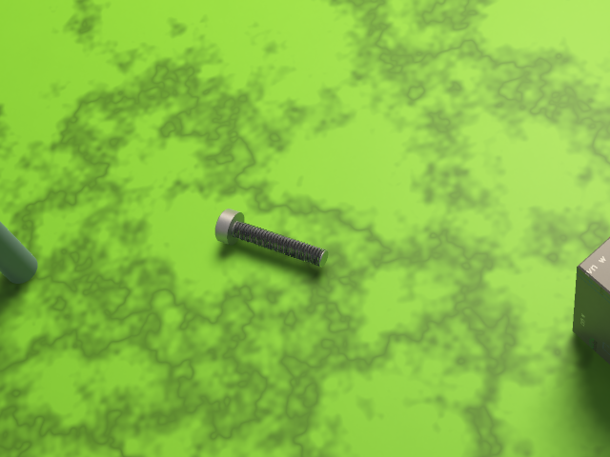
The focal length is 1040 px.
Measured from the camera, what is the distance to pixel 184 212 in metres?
0.596

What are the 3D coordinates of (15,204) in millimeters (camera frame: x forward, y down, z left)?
(622, -14, 172)

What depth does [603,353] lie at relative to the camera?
0.501m

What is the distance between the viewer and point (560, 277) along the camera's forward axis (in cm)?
53.2

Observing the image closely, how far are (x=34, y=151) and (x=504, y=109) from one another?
0.284 m

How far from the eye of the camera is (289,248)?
0.557 m

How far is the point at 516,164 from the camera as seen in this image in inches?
22.36

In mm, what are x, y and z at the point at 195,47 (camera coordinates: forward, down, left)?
(652, -114, 68)

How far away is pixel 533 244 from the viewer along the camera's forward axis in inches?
21.40

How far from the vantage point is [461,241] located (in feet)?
1.813

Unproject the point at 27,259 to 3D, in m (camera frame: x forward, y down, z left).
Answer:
(0.585, 0.017, 0.156)

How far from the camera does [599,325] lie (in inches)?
18.83

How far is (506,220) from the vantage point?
0.553 m
